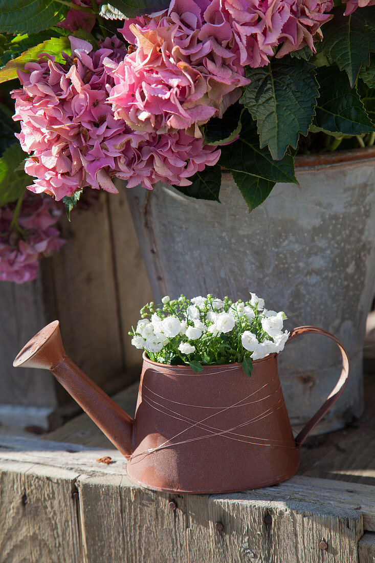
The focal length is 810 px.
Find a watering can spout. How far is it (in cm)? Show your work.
Position in the image: (78, 386)
Opposite edges: (33, 337), (132, 450)
Span in pixels = √((132 - 33)² + (450 - 337)²) = 150 px
True span ≈ 12.7 cm
Depth = focal length × true span / span in pixels = 810 × 12.7 / 150 = 68.6 cm
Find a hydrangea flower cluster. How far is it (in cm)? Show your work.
Position in the image: (93, 129)
Opposite edges: (14, 90), (190, 181)
Span in pixels = √((190 - 14)² + (181 - 90)²) = 198 px
True span ≈ 16.2 cm
Depth = focal length × true span / span in pixels = 810 × 16.2 / 198 = 66.3 cm
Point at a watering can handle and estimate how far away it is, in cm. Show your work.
Position in the image: (335, 390)
Opposite edges: (299, 447), (326, 331)
Span in pixels = √((326 - 299)² + (447 - 331)²) = 119 px
True span ≈ 10.1 cm
Depth = focal length × true span / span in pixels = 810 × 10.1 / 119 = 68.7 cm
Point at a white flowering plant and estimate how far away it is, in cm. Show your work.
Position in the image: (208, 331)
Opposite edges: (129, 332), (286, 331)
Span in pixels = √((286 - 129)² + (332 - 331)²) = 157 px
True span ≈ 12.9 cm
Depth = focal length × true span / span in pixels = 810 × 12.9 / 157 = 66.6 cm
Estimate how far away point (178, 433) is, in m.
0.653
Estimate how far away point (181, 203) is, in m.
0.767
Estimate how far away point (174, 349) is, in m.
0.662
